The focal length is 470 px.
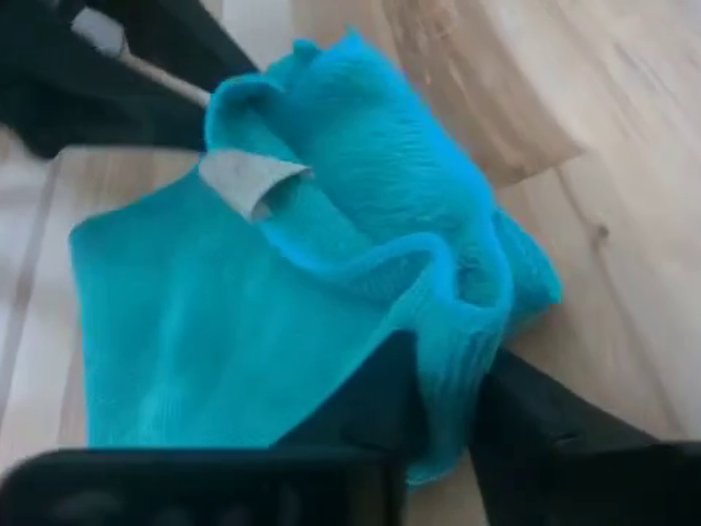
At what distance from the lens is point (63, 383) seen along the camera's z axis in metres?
0.22

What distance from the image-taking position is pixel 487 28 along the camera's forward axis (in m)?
0.17

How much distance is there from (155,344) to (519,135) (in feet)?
0.44

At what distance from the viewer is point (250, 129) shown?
0.491ft

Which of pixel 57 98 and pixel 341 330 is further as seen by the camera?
pixel 57 98

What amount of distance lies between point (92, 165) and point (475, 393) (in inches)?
11.09

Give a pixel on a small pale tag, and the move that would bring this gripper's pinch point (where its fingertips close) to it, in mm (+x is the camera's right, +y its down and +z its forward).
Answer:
(253,181), offset (-46, -42, 27)

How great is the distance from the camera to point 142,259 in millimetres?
178

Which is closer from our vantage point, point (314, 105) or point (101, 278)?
point (314, 105)

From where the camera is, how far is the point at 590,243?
117 mm

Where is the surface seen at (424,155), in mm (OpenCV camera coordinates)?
(20, -29, 125)

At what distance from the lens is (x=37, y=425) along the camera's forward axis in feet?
0.70

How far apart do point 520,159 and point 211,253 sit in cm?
10.5

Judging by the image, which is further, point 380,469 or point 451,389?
point 451,389

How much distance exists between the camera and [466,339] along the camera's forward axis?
3.34 inches

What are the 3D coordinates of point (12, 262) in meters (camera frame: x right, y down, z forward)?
(-0.198, 0.000, 0.294)

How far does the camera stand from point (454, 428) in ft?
0.29

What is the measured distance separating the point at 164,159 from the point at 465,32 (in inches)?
6.31
